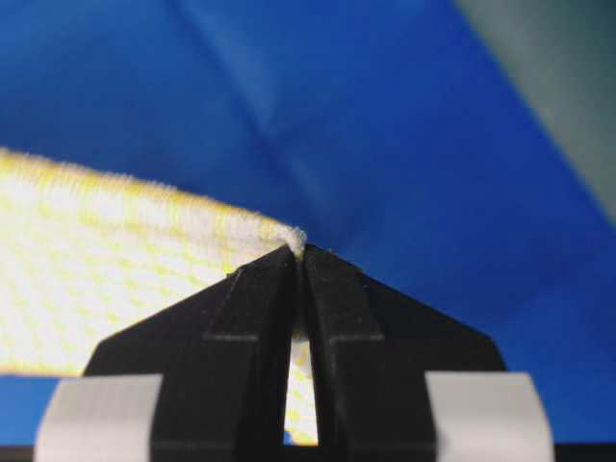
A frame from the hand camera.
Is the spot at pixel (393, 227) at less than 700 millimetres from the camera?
Yes.
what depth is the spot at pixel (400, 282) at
Around 295 millimetres.
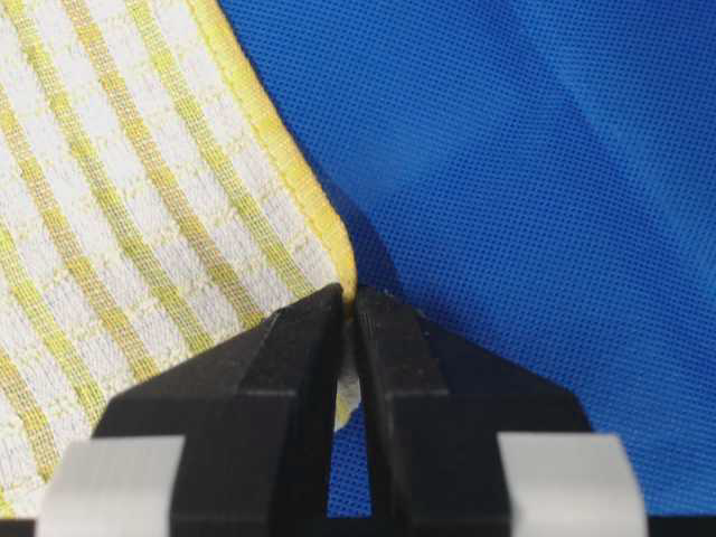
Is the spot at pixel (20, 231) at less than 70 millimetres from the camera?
No.
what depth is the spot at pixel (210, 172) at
Around 164 millimetres.
